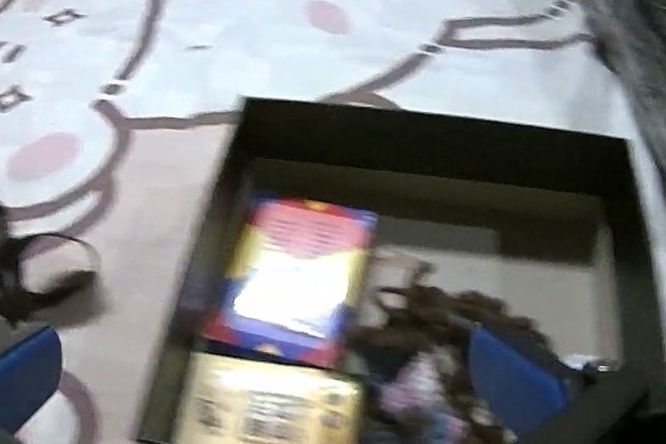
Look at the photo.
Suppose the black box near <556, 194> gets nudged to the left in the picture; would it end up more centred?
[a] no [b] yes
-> [b]
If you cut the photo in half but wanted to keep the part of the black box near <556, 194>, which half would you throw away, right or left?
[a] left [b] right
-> [a]
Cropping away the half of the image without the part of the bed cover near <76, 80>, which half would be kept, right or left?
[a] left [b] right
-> [a]
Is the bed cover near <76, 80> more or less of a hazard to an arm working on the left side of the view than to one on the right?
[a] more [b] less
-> [a]
